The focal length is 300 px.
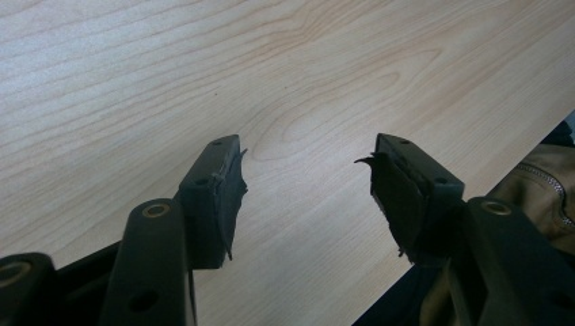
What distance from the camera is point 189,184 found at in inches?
3.16

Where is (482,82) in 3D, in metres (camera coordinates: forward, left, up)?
(0.251, -0.167, 0.070)

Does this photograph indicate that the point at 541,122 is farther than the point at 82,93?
Yes

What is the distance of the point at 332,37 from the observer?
19.6 centimetres

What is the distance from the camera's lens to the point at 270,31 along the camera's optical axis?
179mm

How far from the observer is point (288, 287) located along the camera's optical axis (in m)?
0.183

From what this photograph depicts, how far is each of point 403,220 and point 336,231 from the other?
112mm

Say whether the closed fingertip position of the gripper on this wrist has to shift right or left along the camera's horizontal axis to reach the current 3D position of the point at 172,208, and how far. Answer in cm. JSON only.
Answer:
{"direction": "left", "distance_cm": 3.4}

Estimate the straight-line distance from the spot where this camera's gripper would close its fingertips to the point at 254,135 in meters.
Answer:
0.073

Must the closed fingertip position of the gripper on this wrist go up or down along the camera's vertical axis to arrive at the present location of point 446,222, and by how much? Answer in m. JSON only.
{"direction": "down", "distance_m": 0.020}

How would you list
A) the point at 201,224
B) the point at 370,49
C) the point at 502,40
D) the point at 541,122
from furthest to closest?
the point at 541,122, the point at 502,40, the point at 370,49, the point at 201,224

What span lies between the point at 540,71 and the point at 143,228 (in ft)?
1.201

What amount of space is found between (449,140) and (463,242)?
0.189 metres

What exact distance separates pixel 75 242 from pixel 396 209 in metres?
0.147

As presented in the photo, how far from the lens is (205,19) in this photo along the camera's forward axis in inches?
6.49

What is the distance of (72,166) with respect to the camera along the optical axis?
141 millimetres

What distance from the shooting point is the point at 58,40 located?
140mm

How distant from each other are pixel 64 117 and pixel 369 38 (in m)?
0.190

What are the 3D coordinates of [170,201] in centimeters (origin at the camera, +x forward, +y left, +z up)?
(7.8, 3.1, -1.0)

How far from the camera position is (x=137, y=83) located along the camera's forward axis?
152 mm

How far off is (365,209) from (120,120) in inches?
6.30

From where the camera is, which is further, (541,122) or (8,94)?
(541,122)

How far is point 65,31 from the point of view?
0.141 m

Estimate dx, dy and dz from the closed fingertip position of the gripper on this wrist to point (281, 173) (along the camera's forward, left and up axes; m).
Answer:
(0.074, 0.009, -0.011)

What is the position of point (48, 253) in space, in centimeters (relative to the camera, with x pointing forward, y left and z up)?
(13.7, 11.2, -4.2)

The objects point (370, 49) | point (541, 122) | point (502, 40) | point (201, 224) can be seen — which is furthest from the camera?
point (541, 122)

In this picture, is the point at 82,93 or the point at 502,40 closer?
the point at 82,93
